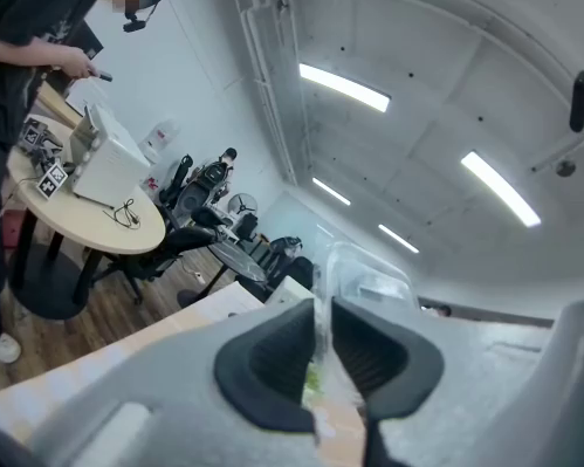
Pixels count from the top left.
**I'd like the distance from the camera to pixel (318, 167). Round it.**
518 centimeters

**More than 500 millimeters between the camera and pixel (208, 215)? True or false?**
True

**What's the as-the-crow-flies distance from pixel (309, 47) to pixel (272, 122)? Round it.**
149 centimeters

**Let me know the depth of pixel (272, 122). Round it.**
299 centimeters

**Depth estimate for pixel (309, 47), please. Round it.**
186 centimeters

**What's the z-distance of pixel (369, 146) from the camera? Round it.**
311 centimeters

